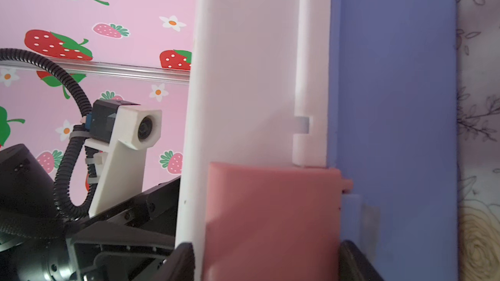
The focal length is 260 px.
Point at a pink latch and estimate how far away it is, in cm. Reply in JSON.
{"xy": [268, 245], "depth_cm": 8.9}
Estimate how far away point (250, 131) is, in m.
0.11
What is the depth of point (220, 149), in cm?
10.7
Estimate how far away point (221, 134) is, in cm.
10.8
